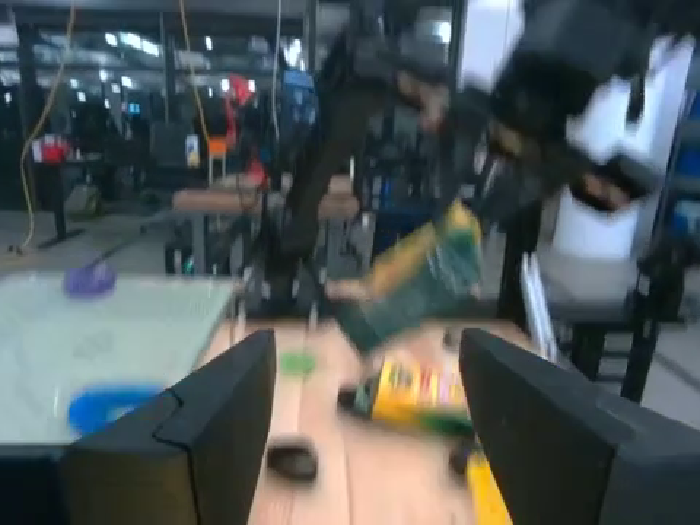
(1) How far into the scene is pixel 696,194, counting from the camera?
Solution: roughly 429.2 centimeters
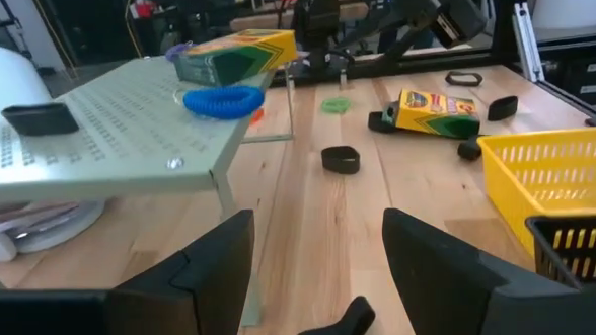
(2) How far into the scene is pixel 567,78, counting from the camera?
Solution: roughly 64.2 centimeters
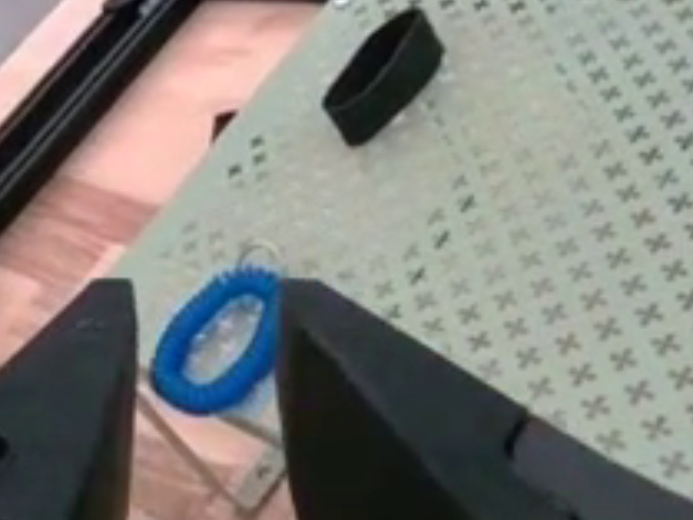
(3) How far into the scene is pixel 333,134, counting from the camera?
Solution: roughly 43.1 centimeters
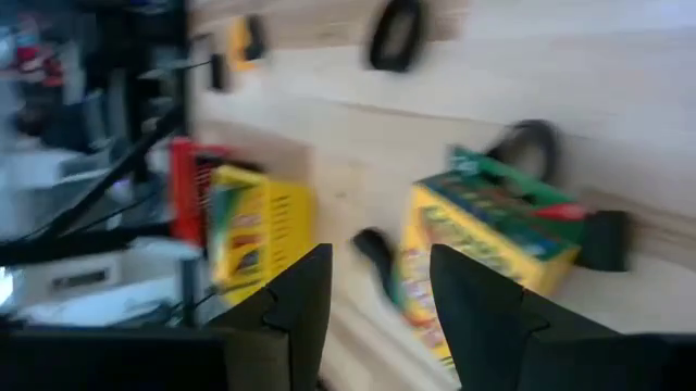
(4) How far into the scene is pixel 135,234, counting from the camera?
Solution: roughly 63.7 centimeters
